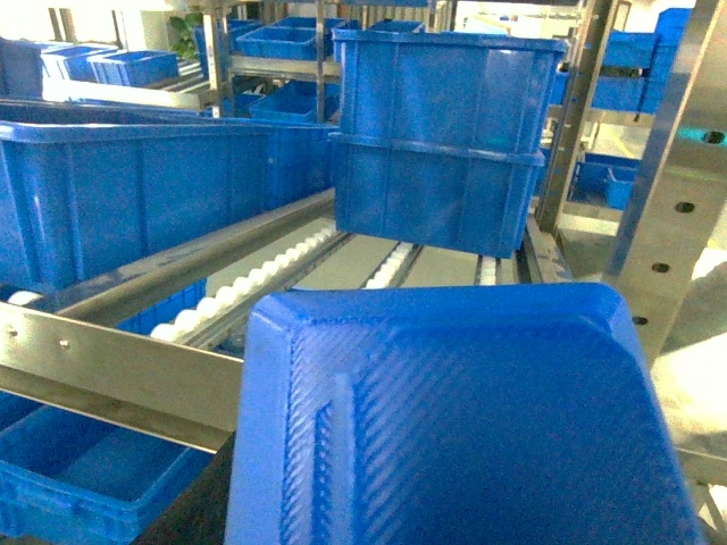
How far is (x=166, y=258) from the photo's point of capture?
565mm

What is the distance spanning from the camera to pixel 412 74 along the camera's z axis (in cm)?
71.1

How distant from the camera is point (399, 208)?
79.9 centimetres

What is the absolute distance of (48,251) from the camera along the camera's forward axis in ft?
1.513

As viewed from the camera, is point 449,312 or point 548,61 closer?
point 449,312

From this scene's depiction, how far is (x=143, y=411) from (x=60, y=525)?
1.713 ft

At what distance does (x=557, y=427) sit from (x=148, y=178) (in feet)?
1.989

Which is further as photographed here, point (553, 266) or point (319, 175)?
point (319, 175)

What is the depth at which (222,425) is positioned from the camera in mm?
387

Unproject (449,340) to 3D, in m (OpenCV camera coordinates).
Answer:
(0.010, 0.008, 0.063)

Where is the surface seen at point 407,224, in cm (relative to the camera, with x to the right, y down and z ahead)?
(5.6, -10.3, 80.5)

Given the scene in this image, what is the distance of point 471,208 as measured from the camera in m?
0.756

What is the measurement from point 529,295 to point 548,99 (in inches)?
27.42

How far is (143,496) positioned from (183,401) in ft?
1.460

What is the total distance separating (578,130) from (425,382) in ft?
3.286

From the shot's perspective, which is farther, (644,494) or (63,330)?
(63,330)

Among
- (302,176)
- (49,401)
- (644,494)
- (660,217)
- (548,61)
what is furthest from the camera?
(302,176)

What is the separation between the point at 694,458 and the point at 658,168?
30.3cm

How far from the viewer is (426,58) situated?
0.696 meters

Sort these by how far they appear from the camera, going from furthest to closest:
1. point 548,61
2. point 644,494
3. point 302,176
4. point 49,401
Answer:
point 302,176
point 548,61
point 49,401
point 644,494

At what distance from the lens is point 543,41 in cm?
62.9

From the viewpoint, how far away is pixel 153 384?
39.2 cm

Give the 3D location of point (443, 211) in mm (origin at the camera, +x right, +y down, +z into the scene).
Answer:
(116, -121, 776)
